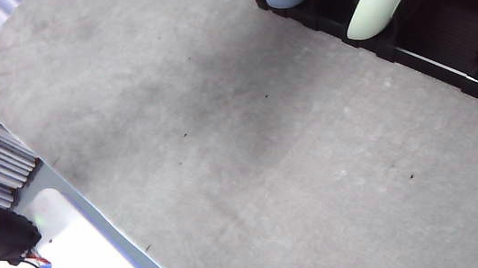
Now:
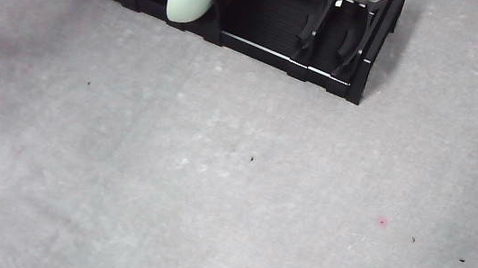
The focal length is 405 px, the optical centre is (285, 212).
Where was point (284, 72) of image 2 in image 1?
[458, 89]
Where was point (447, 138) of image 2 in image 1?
out of view
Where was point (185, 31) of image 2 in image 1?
[359, 47]
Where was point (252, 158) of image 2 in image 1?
[412, 176]
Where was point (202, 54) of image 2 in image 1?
[372, 70]
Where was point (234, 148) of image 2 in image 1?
[394, 164]
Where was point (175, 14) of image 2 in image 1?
[354, 32]
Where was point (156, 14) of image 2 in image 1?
[333, 32]
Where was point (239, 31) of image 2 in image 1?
[412, 47]
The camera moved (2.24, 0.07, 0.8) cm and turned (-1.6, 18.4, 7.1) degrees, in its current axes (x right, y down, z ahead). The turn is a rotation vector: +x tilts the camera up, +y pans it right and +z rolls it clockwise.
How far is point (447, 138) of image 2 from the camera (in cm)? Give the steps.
Same point in image 1: out of view, so can't triangulate
Depth ≈ 45.6 cm
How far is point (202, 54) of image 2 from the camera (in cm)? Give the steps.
Same point in image 1: (372, 70)
Lens distortion: small
With the camera's turn undone = (372, 70) rotated by (1.6, -18.4, -7.1) degrees = (222, 57)
Disparity in x = 222 - 202 = 20 px
Pixels from centre = 222 - 285 = -63 px
Depth = (focal length * move right - pixels from centre * move ahead) / disparity = (405 * 2.24 - (-63) * 0.8) / 20 = (907.2 - (-50.4)) / 20 = 957.6 / 20 = 47.9 cm
